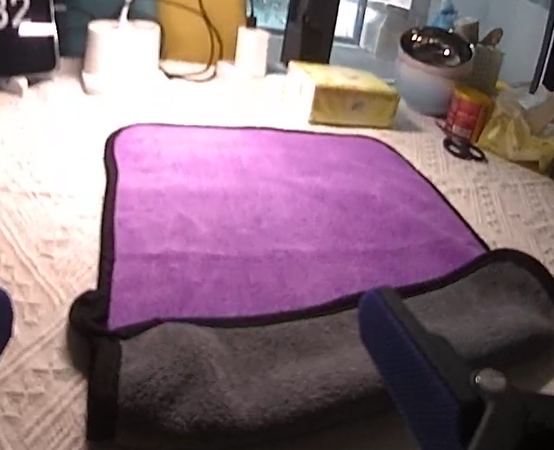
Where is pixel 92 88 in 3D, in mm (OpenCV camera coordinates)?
(-206, -154, 424)

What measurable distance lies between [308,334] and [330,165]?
20.9 cm

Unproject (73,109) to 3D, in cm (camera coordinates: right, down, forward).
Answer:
(-20.8, -11.8, 38.5)

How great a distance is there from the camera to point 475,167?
466mm

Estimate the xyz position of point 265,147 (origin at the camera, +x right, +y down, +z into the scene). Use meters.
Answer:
(-0.010, -0.073, 0.392)

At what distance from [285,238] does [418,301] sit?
97 millimetres

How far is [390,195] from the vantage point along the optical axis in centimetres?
35.8

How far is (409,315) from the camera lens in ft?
0.34

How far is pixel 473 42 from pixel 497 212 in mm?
356

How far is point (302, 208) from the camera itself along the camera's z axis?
0.32m

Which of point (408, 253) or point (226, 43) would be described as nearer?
point (408, 253)

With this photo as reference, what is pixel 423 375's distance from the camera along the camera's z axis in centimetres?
8.8

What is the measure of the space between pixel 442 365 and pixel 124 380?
11.3cm

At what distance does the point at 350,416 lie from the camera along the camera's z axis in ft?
0.57

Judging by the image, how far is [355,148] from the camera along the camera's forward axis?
43.0 cm

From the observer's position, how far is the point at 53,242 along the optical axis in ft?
0.76

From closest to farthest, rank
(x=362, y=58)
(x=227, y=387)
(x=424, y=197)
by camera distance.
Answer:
(x=227, y=387), (x=424, y=197), (x=362, y=58)

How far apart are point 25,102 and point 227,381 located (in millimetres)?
375

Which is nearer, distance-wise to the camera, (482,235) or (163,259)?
(163,259)

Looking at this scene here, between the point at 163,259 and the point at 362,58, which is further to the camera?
the point at 362,58

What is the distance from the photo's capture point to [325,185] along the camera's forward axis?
35.2 centimetres

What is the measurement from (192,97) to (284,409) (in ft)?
1.31

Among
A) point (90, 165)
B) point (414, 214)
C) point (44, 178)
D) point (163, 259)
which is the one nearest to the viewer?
point (163, 259)
